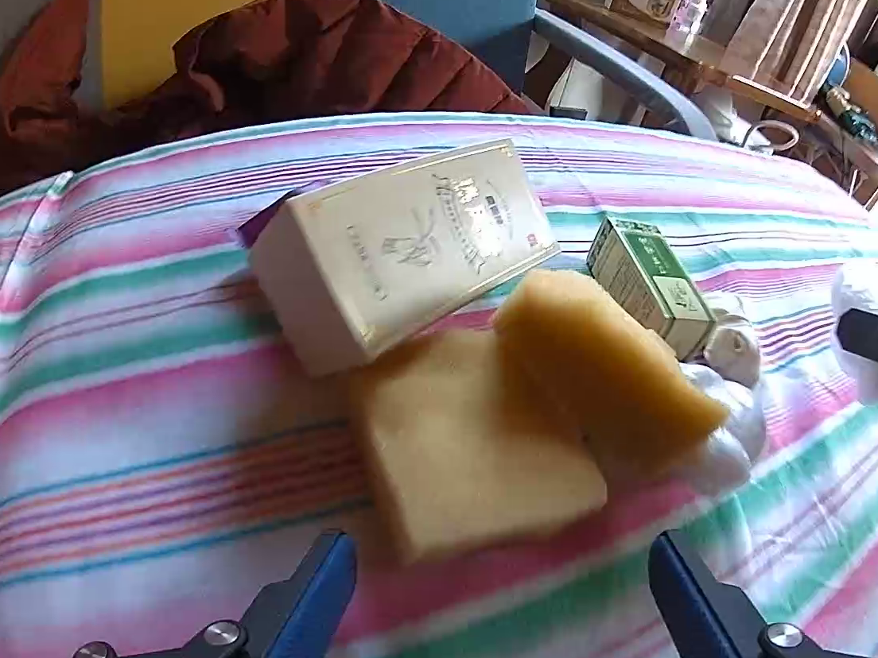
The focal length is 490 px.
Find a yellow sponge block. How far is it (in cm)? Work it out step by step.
Position in the image: (611, 372)
Edge pixels: (562, 406), (646, 329)
Span in pixels = √((646 − 562)² + (406 − 329)²) = 114 px
Actual span ≈ 3.2 cm
Depth = focal length × actual span ÷ span in pixels = 490 × 3.2 ÷ 114 = 13.8 cm
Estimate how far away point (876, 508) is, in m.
0.20
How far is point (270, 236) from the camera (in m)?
0.13
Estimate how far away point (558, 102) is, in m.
1.21
